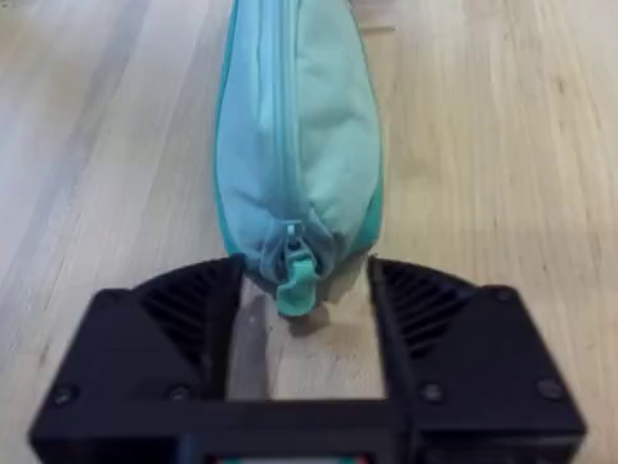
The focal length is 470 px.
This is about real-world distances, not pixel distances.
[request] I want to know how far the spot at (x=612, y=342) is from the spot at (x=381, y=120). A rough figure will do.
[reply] 17 cm
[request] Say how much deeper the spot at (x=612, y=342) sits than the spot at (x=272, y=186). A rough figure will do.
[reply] 3 cm
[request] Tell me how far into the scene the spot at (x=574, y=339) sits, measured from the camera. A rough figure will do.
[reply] 22 cm
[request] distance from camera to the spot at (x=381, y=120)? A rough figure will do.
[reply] 28 cm
